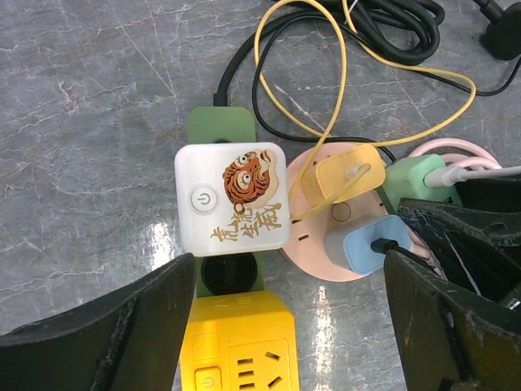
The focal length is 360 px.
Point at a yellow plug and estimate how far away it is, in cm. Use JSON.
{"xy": [326, 178], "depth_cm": 20.9}
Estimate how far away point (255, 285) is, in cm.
24.3
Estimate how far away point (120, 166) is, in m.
0.252
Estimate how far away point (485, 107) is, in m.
0.316
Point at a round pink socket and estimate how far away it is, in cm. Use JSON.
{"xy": [305, 248], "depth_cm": 24.9}
